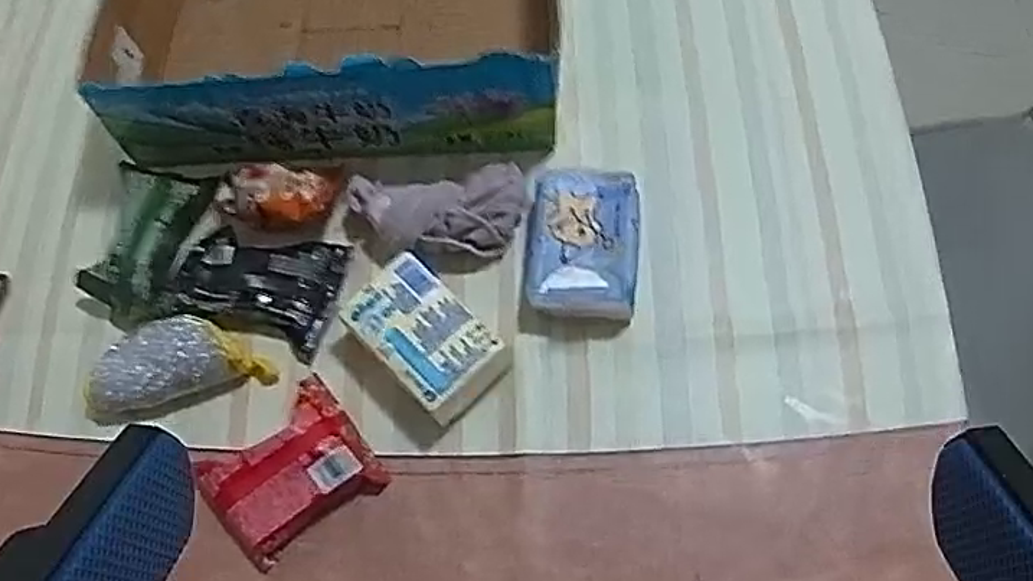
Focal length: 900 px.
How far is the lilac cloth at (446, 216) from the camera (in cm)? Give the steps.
Physical span: about 10.5 cm
Edges: (363, 226), (523, 208)
Span in pixels = sqrt((523 - 363)^2 + (226 - 208)^2) = 161 px
Distance from the camera = focal length * physical span / span in pixels = 900 * 10.5 / 161 = 58.7 cm
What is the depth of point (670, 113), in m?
0.65
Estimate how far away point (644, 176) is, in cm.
62.6
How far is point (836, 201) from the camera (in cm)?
61.2
